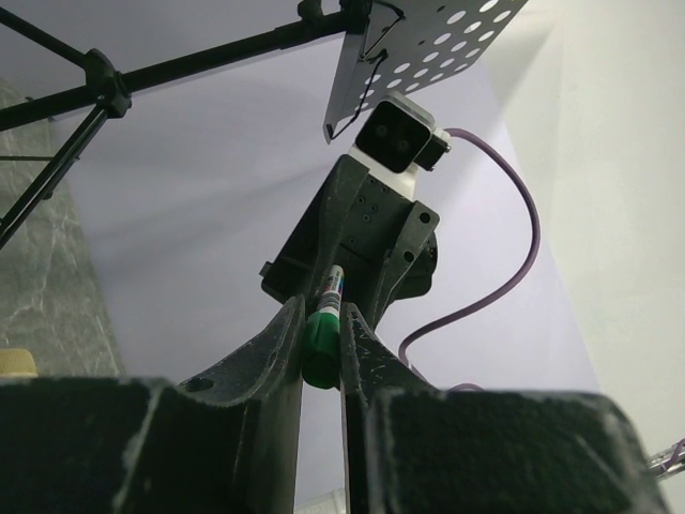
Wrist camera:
Question: Say which is nearer to the lens: the spot at pixel (361, 268) or the spot at pixel (193, 317).
A) the spot at pixel (193, 317)
B) the spot at pixel (361, 268)
Answer: B)

Question: Check which of the spot at pixel (242, 321) and the spot at pixel (421, 126) is farther from the camera.
A) the spot at pixel (421, 126)
B) the spot at pixel (242, 321)
Answer: B)

Question: How far apart are the spot at pixel (242, 321) and the spot at pixel (453, 34) in real space, point to point?
A) 117.4 cm
B) 57.7 cm
Answer: B)

Question: Please report the distance between the lens and the spot at pixel (233, 287).
A) 188.2 cm
B) 289.9 cm
C) 79.3 cm
D) 122.1 cm
Answer: C)

Question: how far away is the spot at pixel (421, 126) from the spot at pixel (193, 317)
A) 63.0 cm
B) 30.7 cm
C) 15.0 cm
Answer: A)

Question: Is the spot at pixel (453, 34) at a shallower depth than the spot at pixel (191, 107)?
A) Yes
B) No
Answer: A)

Question: how far between the spot at pixel (233, 287) and the spot at pixel (361, 268)
A) 56.4 cm
B) 30.6 cm
C) 104.0 cm
D) 191.7 cm
Answer: A)

